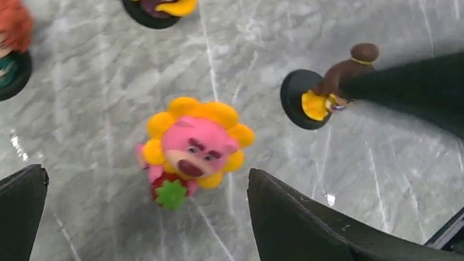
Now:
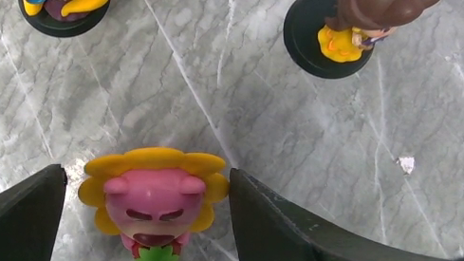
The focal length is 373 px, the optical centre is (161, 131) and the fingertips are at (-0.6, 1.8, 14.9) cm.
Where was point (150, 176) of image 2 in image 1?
[211, 124]
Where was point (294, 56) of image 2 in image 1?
[283, 104]
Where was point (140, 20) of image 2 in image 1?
[197, 38]
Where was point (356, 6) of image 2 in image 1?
[337, 81]
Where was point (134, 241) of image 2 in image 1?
[164, 172]
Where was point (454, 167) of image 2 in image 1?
[355, 212]
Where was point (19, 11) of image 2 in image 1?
out of view
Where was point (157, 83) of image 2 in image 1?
[194, 83]
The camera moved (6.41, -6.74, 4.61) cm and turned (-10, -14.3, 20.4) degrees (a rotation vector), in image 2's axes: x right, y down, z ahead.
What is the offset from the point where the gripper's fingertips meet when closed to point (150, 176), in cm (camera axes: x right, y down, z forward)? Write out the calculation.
Match in image 1: (211, 124)
Lens distortion: small
Corrected for the turn = (211, 124) rotated by (10, 14.3, -20.4) degrees = (293, 20)
Shift in y = 20 - 176 = -156 px
Pixels from centre = 20 - 131 = -111 px
Depth = (focal length * move down - pixels from centre * move ahead) / shift = (373 * (-6.74) - (-111) * 4.61) / (-156) = (-2514.02 - (-511.71)) / (-156) = -2002.31 / (-156) = 12.8 cm
Right of the camera = (x - centre x) * depth / focal length = (150 - 161) * 12.8 / 373 = -0.4 cm
Down from the camera = (y - centre y) * depth / focal length = (176 - 131) * 12.8 / 373 = 1.5 cm
From the fingertips = (right, down, depth) - fingertips = (-0.4, 1.5, 12.8) - (-0.6, 1.8, 14.9) = (0.2, -0.3, -2.1) cm
Would the fingertips close on that exact spot? maybe
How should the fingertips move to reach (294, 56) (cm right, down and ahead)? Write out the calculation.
Match in image 1: (283, 104)
Lens distortion: small
Corrected for the turn = (283, 104) rotated by (10, 14.3, -20.4) degrees = (370, -36)
Shift in y = -36 - 56 = -92 px
Pixels from centre = -36 - 131 = -167 px
Depth = (focal length * move down - pixels from centre * move ahead) / shift = (373 * (-6.74) - (-167) * 4.61) / (-92) = (-2514.02 - (-769.87)) / (-92) = -1744.15 / (-92) = 19.0 cm
Right of the camera = (x - centre x) * depth / focal length = (294 - 161) * 19.0 / 373 = 6.8 cm
Down from the camera = (y - centre y) * depth / focal length = (56 - 131) * 19.0 / 373 = -3.8 cm
From the fingertips = (right, down, depth) - fingertips = (6.8, -3.8, 19.0) - (-0.6, 1.8, 14.9) = (7.4, -5.6, 4.1) cm
Would the fingertips close on that exact spot? no
